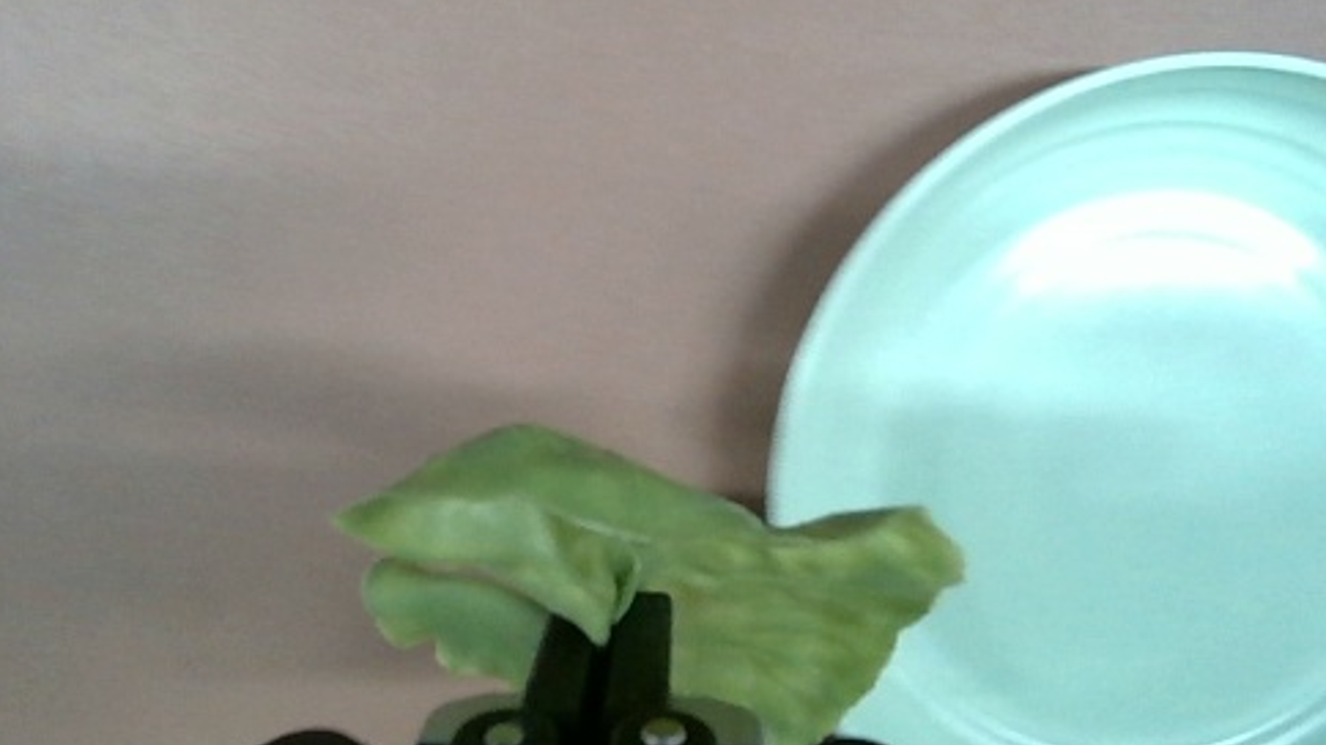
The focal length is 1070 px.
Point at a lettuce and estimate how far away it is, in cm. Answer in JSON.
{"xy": [524, 527], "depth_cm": 13.0}
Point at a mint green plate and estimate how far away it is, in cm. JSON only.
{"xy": [1190, 341], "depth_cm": 25.3}
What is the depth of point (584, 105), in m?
0.24
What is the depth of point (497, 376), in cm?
25.0
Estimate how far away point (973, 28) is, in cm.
24.7
